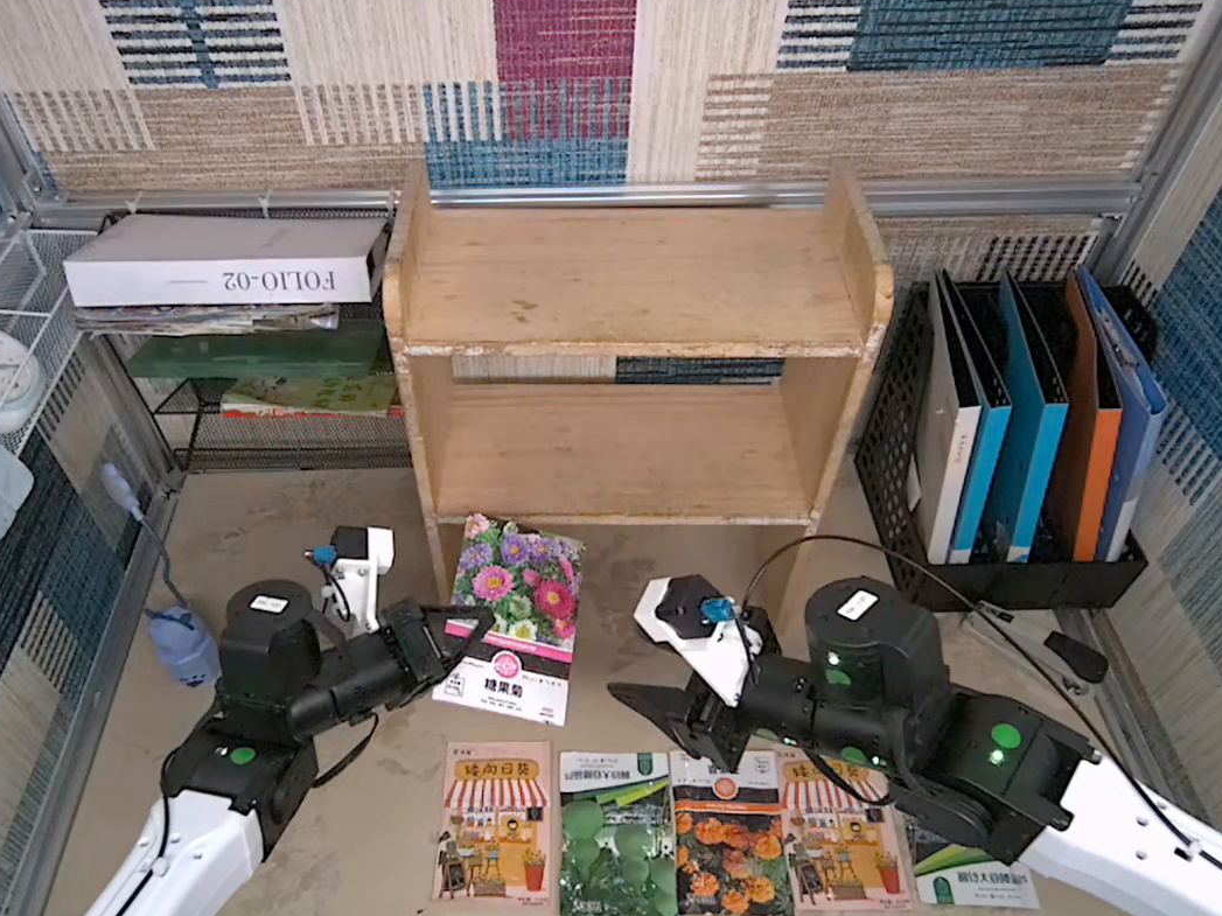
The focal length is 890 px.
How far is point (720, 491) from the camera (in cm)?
91.6
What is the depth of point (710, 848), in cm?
88.4
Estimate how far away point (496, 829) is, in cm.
89.5
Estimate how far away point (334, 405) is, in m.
1.006
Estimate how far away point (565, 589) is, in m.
0.783
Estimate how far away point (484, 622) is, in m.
0.743
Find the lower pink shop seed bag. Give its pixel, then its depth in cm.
(494, 840), 89.2 cm
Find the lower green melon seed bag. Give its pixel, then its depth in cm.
(619, 865), 87.4 cm
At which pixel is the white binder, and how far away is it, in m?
(949, 441), 0.873 m
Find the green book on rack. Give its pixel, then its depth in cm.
(267, 368), 95.3 cm
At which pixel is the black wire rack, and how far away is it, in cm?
(311, 384), 103.9 cm
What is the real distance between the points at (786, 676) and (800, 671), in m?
0.010
